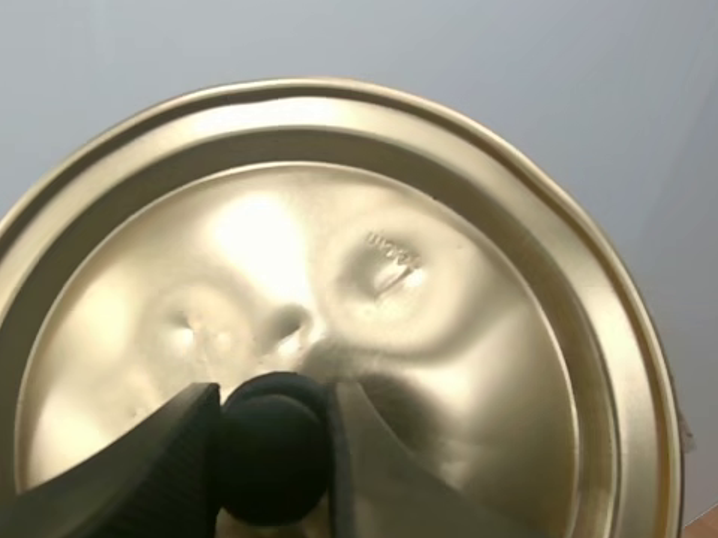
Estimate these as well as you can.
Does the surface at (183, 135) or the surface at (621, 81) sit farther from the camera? the surface at (621, 81)
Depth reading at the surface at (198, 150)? 14.1cm
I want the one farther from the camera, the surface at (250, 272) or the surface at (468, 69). the surface at (468, 69)
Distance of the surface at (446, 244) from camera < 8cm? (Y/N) N
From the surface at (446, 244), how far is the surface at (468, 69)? 33.8cm
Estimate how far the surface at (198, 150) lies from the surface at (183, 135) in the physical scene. 0.5cm
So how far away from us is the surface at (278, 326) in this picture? 14.2cm
